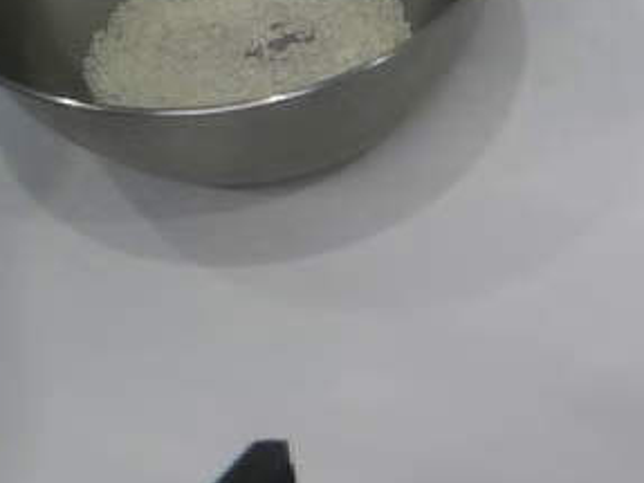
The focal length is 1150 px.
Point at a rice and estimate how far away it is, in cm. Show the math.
Pixel: (227, 23)
Endpoints: (93, 44), (397, 0)
Apparent size = sqrt((397 - 93)^2 + (44 - 0)^2) = 307 px
Actual size: about 8.8 cm
Depth = focal length * actual size / apparent size = 1150 * 8.8 / 307 = 33.0 cm
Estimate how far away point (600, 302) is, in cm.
29.3
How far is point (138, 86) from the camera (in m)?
0.32
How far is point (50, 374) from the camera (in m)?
0.28
